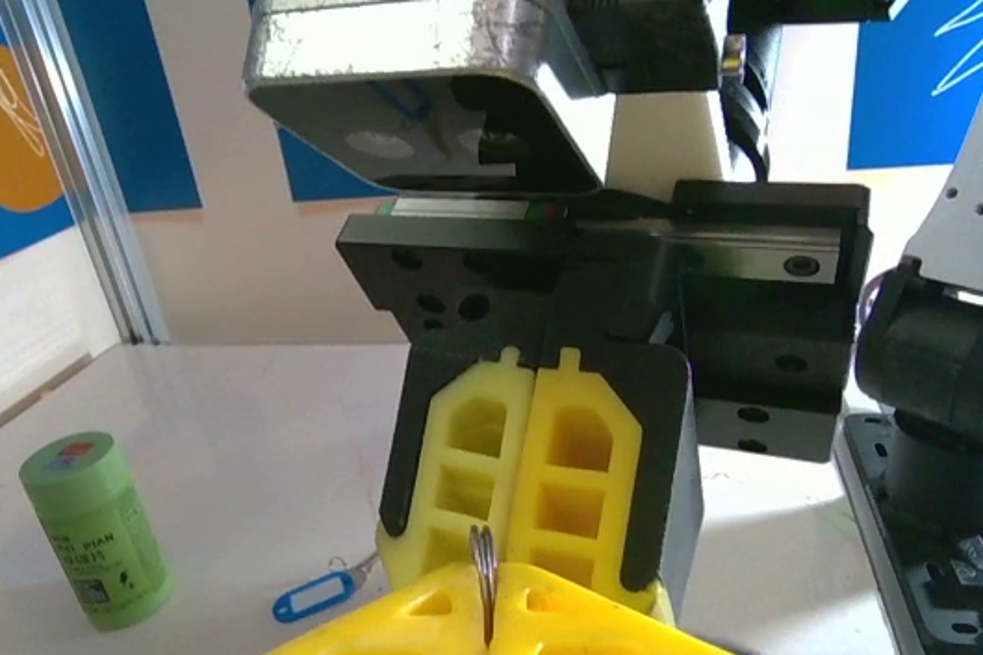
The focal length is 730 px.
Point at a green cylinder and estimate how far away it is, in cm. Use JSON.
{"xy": [76, 479], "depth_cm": 38.1}
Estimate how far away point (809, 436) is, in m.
0.154
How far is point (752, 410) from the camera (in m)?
0.157
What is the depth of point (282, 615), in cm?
41.3
